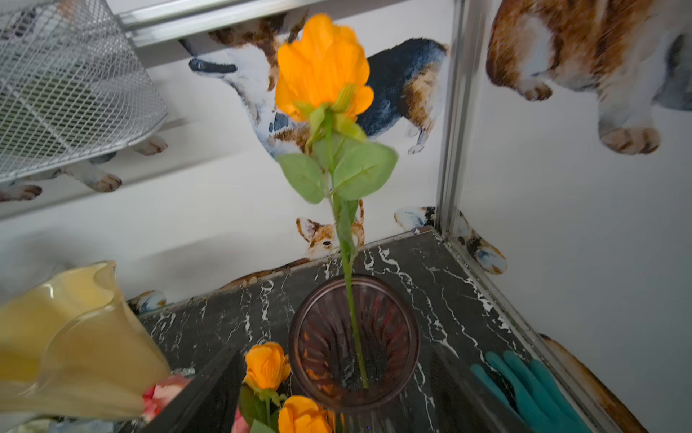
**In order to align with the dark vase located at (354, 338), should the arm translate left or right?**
right

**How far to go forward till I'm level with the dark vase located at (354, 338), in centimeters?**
9.5 cm

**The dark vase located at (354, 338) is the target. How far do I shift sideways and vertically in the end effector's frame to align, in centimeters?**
1.1 cm right, 10.7 cm down

